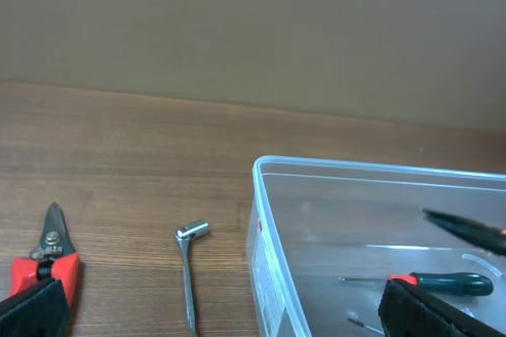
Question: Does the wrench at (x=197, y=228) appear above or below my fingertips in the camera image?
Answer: above

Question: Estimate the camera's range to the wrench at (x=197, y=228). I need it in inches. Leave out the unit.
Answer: 12.9

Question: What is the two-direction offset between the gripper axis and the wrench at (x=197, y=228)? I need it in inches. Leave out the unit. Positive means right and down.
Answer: (-1.1, 4.6)

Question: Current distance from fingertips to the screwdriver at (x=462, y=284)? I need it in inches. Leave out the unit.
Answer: 12.5

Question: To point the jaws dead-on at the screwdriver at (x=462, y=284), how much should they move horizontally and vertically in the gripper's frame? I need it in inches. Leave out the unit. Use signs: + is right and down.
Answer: (8.7, 6.1)

